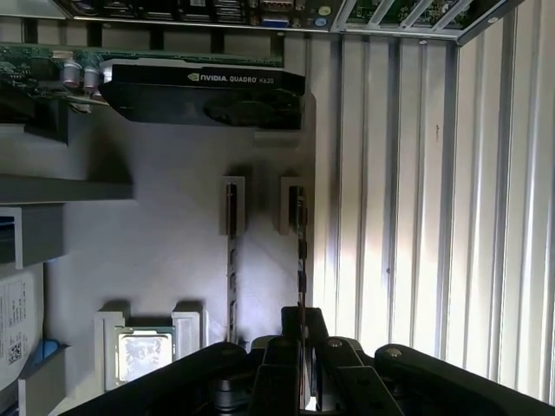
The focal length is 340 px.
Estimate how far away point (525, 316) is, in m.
0.245
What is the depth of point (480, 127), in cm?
23.3
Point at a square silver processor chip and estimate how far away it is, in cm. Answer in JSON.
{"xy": [145, 350], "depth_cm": 21.2}
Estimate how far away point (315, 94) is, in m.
0.224
